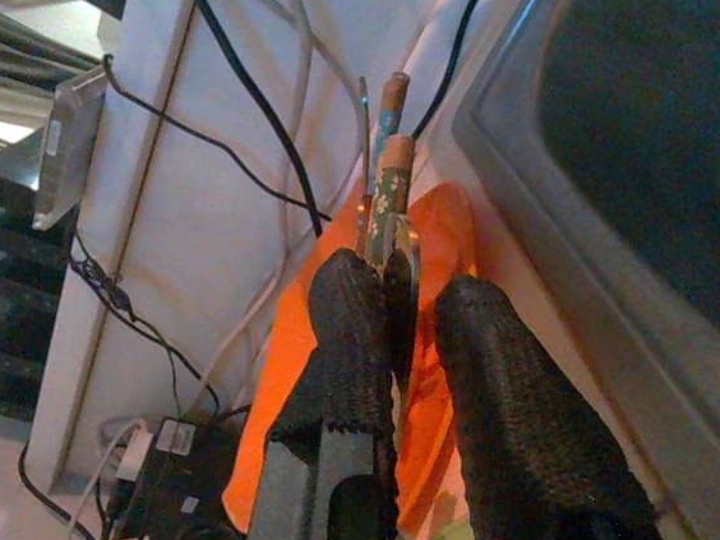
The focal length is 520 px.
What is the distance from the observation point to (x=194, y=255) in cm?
47.8

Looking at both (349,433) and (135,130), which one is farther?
(135,130)

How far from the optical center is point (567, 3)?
0.284 metres

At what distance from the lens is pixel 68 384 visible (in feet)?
1.851

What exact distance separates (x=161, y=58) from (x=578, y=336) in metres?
0.348

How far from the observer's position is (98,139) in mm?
405

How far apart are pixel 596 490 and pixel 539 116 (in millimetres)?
244

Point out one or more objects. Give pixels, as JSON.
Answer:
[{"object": "chopsticks", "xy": [390, 188]}]

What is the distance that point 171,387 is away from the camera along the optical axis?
0.577 meters

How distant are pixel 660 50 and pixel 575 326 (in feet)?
0.681

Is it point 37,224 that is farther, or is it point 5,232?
point 5,232

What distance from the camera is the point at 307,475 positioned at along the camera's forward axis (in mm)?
64

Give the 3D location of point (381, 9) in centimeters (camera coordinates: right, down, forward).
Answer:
(1.5, -18.9, 37.4)

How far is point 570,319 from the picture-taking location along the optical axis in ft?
0.588

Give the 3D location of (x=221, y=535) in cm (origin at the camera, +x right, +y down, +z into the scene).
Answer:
(-10.9, 21.0, 40.9)

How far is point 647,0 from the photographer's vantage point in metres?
0.283

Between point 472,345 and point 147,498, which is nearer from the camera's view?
point 472,345

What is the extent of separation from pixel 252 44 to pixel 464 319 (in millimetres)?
349
